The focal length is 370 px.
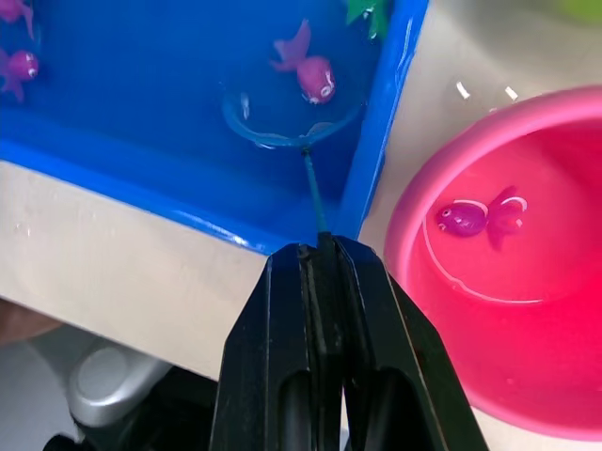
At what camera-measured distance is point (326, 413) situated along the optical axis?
6.4cm

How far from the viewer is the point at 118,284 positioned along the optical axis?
0.986ft

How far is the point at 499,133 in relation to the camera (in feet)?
0.37

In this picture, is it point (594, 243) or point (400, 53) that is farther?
point (594, 243)

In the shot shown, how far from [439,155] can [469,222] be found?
0.08 metres

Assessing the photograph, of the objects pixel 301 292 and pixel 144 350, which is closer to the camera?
pixel 301 292

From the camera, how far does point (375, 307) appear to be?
0.212 ft

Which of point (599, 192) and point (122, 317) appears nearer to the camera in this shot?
point (599, 192)

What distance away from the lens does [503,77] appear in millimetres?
178

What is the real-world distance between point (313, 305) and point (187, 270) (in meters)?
0.22

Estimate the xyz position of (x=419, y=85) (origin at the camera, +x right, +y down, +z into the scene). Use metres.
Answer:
(0.062, -0.070, 0.189)

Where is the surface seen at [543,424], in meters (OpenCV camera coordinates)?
(0.085, 0.070, 0.126)

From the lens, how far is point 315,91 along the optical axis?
0.608 ft

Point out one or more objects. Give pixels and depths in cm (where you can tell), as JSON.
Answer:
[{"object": "pink bucket", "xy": [564, 396], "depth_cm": 13.7}, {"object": "net", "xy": [293, 116]}, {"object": "pink fish", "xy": [315, 79], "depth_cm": 18.4}]

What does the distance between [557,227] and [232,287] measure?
0.648 feet

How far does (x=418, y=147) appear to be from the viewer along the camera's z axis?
19.7cm

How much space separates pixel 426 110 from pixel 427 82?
0.01 m

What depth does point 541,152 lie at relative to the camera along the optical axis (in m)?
0.17
